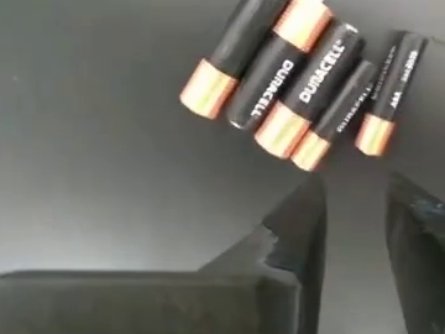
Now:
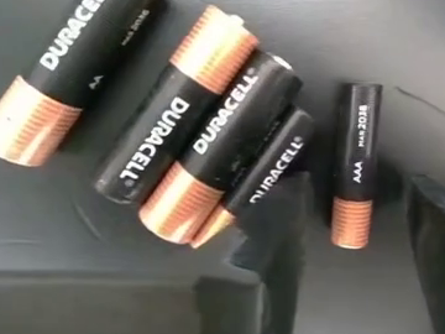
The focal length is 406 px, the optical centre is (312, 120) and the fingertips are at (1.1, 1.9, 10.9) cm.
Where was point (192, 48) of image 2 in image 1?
[288, 21]
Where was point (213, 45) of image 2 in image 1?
[303, 18]
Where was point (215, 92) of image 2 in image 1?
[305, 51]
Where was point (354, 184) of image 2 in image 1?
[389, 108]
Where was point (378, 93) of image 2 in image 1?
[424, 43]
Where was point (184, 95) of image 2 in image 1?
[289, 57]
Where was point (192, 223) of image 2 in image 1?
[290, 143]
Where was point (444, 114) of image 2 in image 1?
out of view
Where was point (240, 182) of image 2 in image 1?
[322, 115]
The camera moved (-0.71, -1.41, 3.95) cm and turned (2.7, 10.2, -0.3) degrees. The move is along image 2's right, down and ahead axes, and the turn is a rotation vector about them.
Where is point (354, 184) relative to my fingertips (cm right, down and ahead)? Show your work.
Same point in image 1: (389, 108)
Lens distortion: small
With the camera's turn undone = (389, 108) rotated by (-2.7, -10.2, 0.3) degrees = (316, 127)
Parallax in y = 127 - 184 = -57 px
Pixels from centre = 127 - 120 = 7 px
Depth = (focal length · move down - pixels from centre · move ahead) / parallax = (406 · (-1.41) - 7 · 3.95) / (-57) = (-572.46 - 27.65) / (-57) = -600.11 / (-57) = 10.5 cm
Right of the camera = (x - centre x) · depth / focal length = (354 - 312) · 10.5 / 406 = 1.1 cm
Down from the camera = (y - centre y) · depth / focal length = (184 - 120) · 10.5 / 406 = 1.7 cm
From the fingertips = (right, down, depth) - fingertips = (1.1, 1.7, 10.5) - (1.1, 1.9, 10.9) = (0.0, -0.2, -0.4) cm
Between the fingers? yes
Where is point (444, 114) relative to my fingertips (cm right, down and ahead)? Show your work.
Same point in image 1: out of view, so can't triangulate
Estimated depth ≈ 12.3 cm
Right of the camera = (x - centre x) · depth / focal length = (444 - 312) · 12.3 / 406 = 4.0 cm
Down from the camera = (y - centre y) · depth / focal length = (114 - 120) · 12.3 / 406 = -0.2 cm
From the fingertips = (right, down, depth) - fingertips = (4.0, -0.2, 12.3) - (1.1, 1.9, 10.9) = (2.9, -2.1, 1.4) cm
Between the fingers? no
